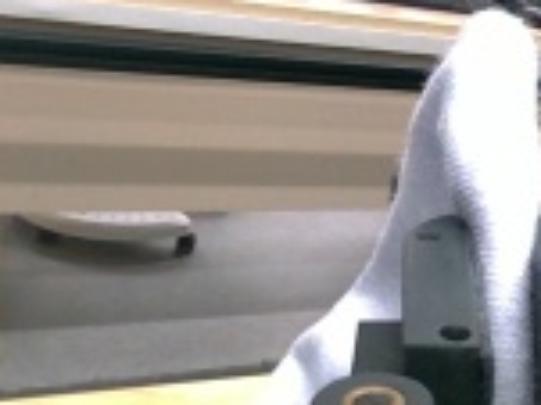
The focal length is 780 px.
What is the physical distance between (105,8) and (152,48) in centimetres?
28.1

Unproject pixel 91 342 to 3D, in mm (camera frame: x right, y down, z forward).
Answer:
(-367, 297, 1727)

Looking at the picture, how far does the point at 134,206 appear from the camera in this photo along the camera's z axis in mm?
1581

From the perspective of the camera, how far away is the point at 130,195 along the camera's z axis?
1.57m

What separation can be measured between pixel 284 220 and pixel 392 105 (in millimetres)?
868

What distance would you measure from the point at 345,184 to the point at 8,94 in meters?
0.66

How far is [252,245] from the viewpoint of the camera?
2226 millimetres

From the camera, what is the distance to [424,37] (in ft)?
5.03

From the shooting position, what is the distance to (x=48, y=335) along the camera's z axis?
173.6cm

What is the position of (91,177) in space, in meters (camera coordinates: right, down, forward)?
(-0.323, -0.045, 1.540)

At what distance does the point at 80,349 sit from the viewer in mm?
1696

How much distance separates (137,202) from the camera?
1580mm

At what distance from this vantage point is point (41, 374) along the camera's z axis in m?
1.61

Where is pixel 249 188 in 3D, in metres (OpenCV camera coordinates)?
(-0.036, -0.028, 1.626)

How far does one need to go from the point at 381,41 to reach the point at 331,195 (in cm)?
34.8

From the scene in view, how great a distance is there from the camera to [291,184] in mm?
1644
